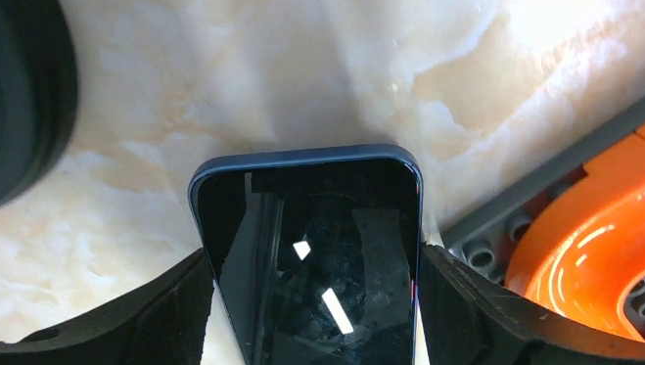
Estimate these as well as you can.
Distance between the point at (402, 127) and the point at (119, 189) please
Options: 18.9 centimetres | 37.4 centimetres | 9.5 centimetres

9.5 centimetres

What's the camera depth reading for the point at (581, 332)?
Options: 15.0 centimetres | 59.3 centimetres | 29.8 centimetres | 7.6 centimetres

7.6 centimetres

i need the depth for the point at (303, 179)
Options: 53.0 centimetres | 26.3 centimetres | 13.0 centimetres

13.0 centimetres

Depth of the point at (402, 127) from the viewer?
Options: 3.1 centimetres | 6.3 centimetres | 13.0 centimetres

13.0 centimetres

